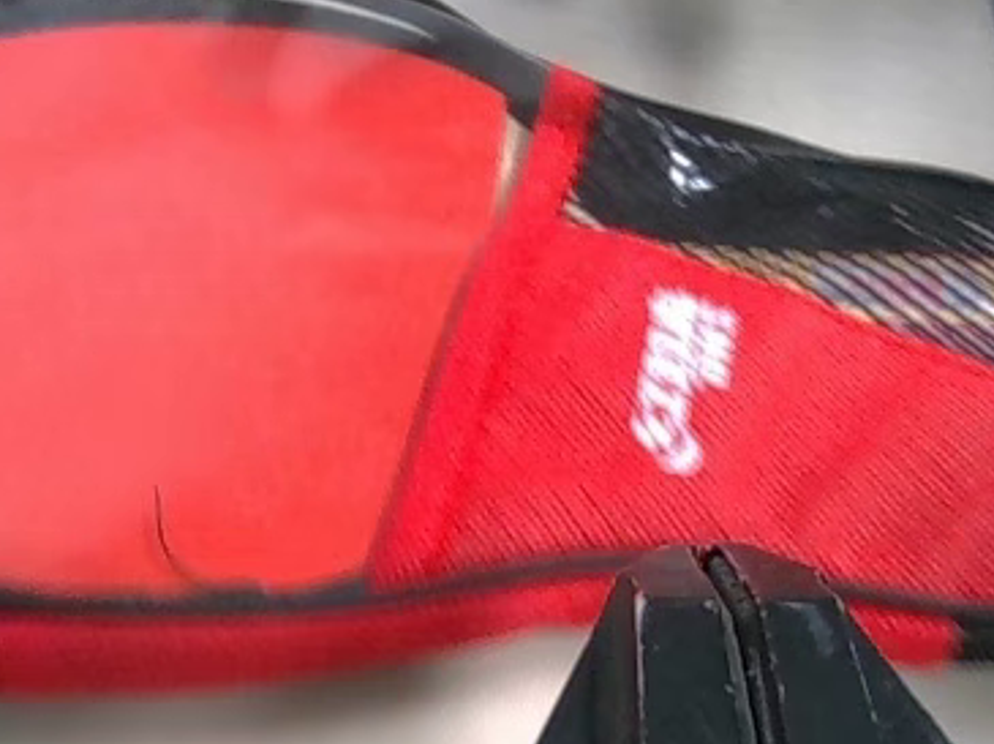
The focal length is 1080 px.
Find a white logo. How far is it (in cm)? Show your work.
Location: (690, 336)
Edge pixels: (637, 376), (723, 389)
Size in the image = √((723 − 637)² + (389 − 376)²) = 87 px
Physical size ≈ 1.5 cm
Depth = focal length × physical size ÷ size in the image = 1080 × 1.5 ÷ 87 = 18.6 cm
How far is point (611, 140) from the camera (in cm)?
21.2
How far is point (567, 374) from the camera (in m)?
0.177
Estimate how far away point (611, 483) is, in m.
0.168
